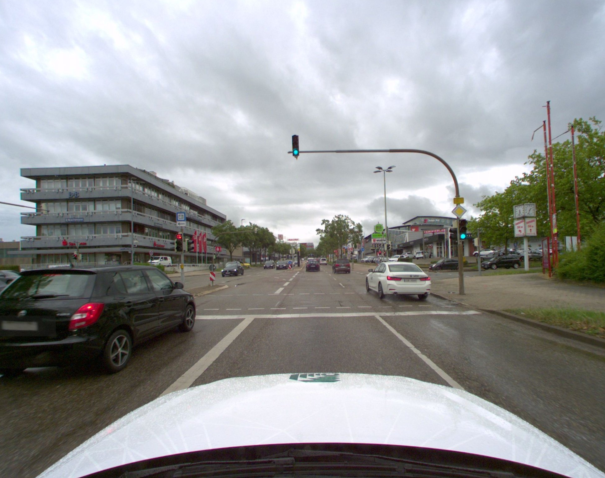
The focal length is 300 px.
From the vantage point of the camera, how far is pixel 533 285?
504 inches

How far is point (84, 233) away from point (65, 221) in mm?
2992

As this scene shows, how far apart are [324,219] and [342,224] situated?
379 centimetres

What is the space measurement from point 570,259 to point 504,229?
27903 mm

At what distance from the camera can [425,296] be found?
11107 mm

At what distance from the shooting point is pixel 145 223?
54.7 meters

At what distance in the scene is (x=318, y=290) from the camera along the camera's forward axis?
14.7 metres

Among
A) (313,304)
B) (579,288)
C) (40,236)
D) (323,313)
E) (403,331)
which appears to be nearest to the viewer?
(403,331)

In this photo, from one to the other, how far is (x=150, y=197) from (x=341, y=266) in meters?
42.0

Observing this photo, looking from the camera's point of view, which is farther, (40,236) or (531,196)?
(40,236)

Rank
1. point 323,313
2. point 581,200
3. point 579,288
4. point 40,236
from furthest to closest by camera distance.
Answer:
1. point 40,236
2. point 581,200
3. point 579,288
4. point 323,313

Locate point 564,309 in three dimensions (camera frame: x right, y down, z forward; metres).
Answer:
(5.96, 1.58, 6.67)

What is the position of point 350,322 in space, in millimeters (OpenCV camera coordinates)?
(1160, 1979, 7155)

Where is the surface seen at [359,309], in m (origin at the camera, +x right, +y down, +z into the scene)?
(1.71, 2.11, 8.98)

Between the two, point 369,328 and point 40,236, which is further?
point 40,236

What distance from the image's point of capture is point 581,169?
2274 cm

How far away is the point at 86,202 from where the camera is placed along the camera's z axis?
170 ft

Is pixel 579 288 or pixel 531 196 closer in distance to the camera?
pixel 579 288

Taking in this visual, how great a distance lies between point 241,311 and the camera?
8769mm

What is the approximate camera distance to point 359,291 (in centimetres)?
1396

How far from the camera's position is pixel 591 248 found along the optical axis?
12023 mm

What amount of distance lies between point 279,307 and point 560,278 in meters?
13.7

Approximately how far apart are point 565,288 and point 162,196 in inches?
2601
